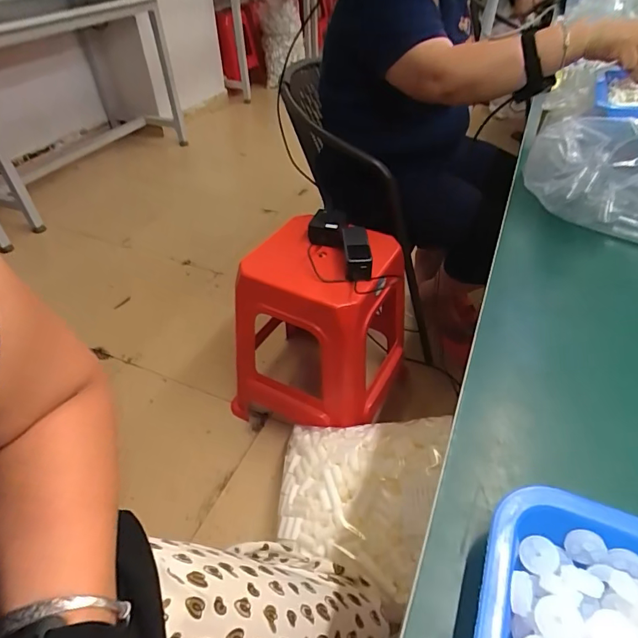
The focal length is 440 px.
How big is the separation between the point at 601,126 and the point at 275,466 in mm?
962

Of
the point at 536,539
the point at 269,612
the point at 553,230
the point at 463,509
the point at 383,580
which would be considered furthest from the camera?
the point at 383,580

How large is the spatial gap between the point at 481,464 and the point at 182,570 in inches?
11.87

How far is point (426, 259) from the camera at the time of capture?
4.702 feet

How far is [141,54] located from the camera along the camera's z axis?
2363mm

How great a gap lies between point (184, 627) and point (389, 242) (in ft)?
2.75

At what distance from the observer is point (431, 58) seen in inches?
34.46

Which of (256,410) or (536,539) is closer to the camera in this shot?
(536,539)

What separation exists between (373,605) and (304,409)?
0.54 m

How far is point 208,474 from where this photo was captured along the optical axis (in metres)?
1.13

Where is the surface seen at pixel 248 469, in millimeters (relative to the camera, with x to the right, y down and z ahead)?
(-177, 380, 1112)

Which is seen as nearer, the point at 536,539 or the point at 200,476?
the point at 536,539

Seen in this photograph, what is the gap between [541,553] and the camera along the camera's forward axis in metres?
0.26

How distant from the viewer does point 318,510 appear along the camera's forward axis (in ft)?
2.76

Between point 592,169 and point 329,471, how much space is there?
678mm

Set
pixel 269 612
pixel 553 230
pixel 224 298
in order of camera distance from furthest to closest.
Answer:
pixel 224 298, pixel 553 230, pixel 269 612

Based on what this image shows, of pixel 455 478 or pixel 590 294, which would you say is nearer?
pixel 455 478

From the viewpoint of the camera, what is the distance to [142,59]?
93.99 inches

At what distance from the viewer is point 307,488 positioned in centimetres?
88.2

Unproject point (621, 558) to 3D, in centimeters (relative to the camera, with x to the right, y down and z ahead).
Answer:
(17.3, 13.7, 25.2)

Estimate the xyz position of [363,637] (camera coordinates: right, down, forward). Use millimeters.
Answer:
(51, 364, 504)

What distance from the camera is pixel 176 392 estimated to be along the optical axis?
1.31m

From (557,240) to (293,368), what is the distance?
1068mm
